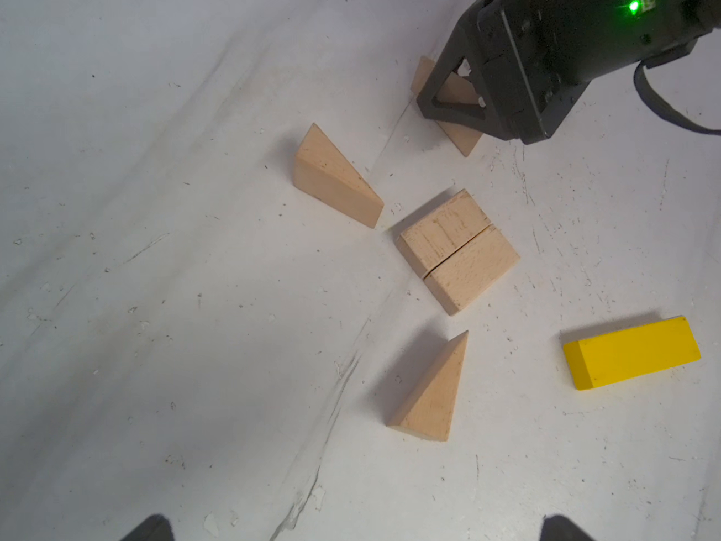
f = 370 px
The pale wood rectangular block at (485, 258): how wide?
The real width of the pale wood rectangular block at (485, 258) is roughly 2.9 cm.
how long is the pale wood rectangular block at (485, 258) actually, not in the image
At full length, the pale wood rectangular block at (485, 258) measures close to 6.1 cm.
